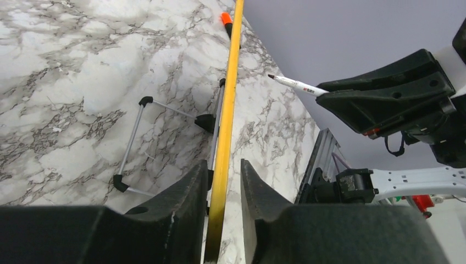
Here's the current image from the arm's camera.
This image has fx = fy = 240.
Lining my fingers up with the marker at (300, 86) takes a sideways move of 8.0 cm to the right.
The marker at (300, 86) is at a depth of 26.1 cm.
